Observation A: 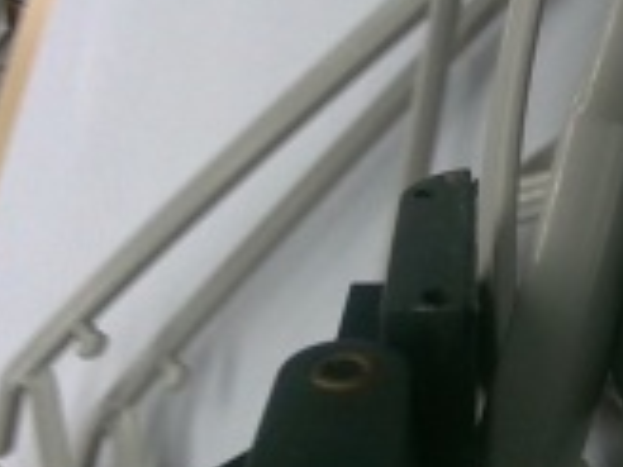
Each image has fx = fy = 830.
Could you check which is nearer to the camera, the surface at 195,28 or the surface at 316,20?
surface at 316,20
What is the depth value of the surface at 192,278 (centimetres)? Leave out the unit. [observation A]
30.5
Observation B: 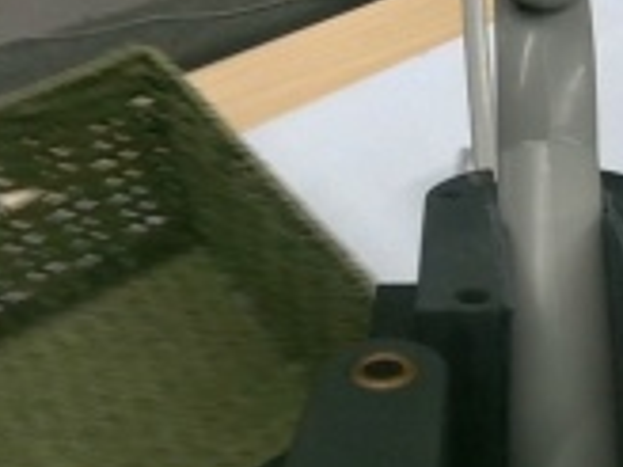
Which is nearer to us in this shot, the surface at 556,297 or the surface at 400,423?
surface at 400,423
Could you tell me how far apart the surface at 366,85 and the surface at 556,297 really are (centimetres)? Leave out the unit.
47.9
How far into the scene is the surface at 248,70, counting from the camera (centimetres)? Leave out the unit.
60.2
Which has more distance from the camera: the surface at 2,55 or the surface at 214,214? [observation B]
surface at 2,55
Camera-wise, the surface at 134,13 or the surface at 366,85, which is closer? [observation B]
surface at 366,85
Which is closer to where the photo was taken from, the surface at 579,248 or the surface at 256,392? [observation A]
surface at 579,248
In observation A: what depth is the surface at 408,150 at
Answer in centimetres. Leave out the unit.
22.4
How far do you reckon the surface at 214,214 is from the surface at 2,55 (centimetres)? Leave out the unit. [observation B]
143.6
